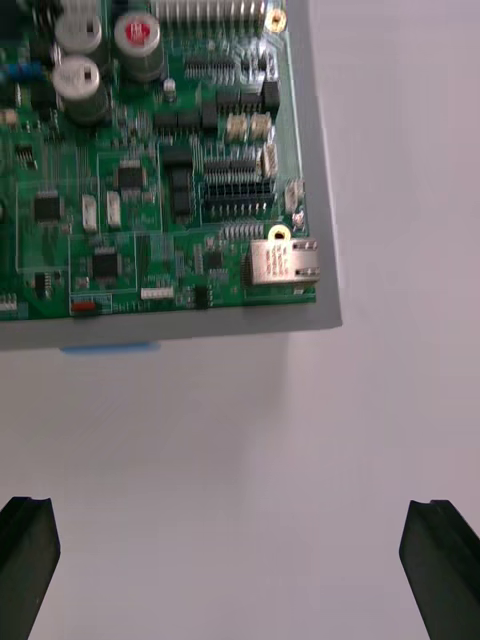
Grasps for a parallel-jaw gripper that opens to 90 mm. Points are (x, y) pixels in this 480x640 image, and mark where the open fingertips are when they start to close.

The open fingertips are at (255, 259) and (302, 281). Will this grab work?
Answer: No

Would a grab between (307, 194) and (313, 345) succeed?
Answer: Yes

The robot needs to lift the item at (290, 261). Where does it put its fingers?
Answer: [[277, 219], [282, 318]]

